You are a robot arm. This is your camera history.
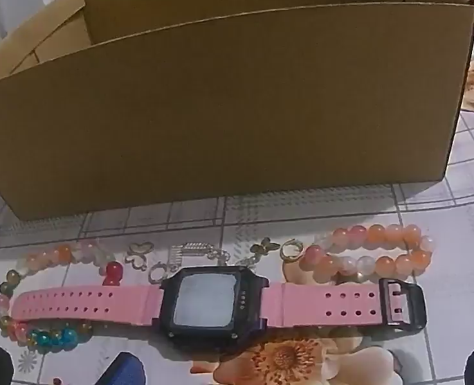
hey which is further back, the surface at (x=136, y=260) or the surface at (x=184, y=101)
surface at (x=136, y=260)
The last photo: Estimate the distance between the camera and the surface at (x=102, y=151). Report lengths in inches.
9
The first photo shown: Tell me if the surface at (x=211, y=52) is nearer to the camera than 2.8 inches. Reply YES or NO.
NO.
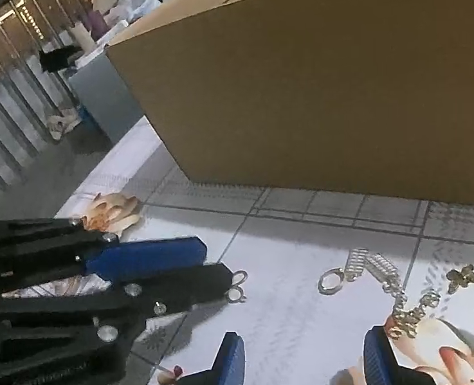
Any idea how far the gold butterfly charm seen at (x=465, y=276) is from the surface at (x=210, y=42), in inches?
6
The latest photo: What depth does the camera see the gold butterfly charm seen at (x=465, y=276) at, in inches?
5
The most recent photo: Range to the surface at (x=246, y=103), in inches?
7
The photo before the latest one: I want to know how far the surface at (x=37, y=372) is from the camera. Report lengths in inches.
7
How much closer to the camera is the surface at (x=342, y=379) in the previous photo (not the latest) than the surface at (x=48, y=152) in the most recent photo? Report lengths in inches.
84
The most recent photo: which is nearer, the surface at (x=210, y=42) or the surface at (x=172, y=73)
surface at (x=210, y=42)
